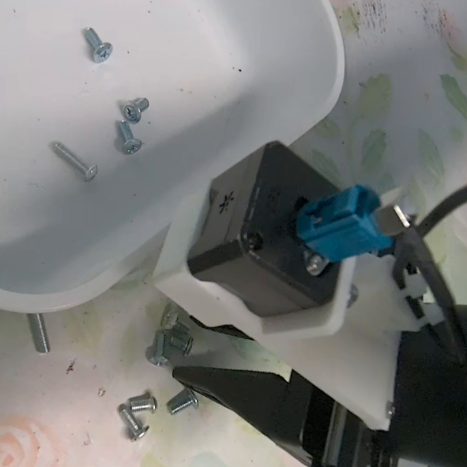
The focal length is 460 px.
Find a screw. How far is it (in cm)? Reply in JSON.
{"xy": [66, 153], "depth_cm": 23.4}
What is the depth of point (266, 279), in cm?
12.0
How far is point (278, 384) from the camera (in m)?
0.192
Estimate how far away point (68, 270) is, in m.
0.230
